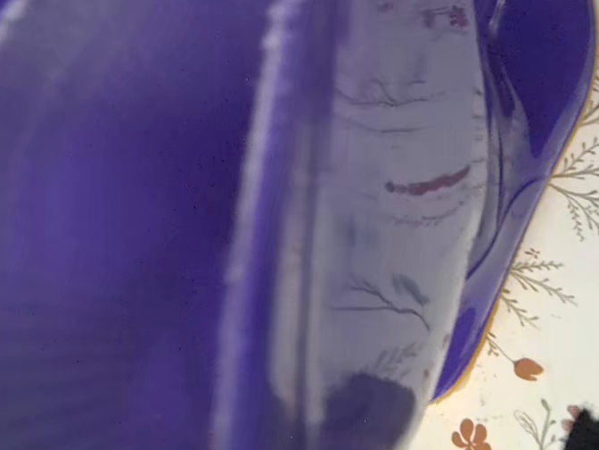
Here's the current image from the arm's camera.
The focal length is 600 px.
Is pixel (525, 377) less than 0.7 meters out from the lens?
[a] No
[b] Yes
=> [b]
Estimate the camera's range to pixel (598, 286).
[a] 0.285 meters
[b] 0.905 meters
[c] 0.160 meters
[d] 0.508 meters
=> [a]
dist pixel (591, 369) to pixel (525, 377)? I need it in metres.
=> 0.028 meters
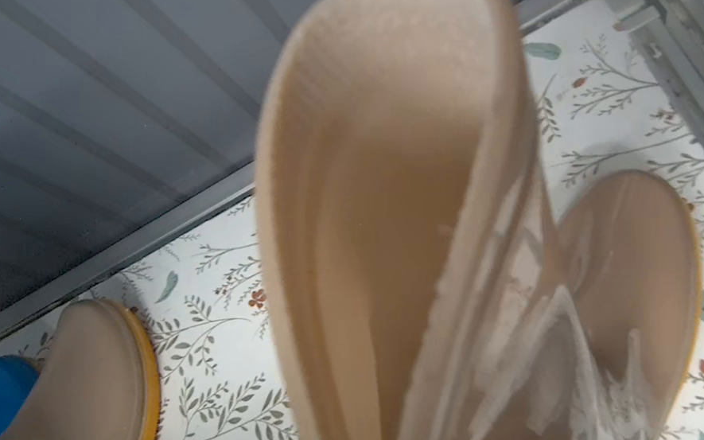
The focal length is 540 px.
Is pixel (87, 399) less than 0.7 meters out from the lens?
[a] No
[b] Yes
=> [b]
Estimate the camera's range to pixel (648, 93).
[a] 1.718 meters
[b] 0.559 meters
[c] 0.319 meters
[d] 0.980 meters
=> [c]
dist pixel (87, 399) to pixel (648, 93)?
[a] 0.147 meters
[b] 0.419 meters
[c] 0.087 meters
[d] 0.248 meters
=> [b]
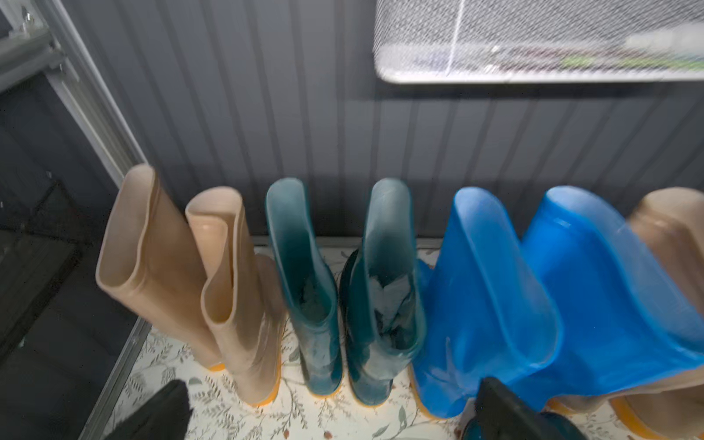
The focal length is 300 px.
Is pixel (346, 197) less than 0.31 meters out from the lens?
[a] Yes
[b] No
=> [b]
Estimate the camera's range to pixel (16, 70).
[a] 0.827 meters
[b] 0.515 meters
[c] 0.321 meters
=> [c]
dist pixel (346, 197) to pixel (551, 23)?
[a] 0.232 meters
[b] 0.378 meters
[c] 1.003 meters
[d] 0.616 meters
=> [b]
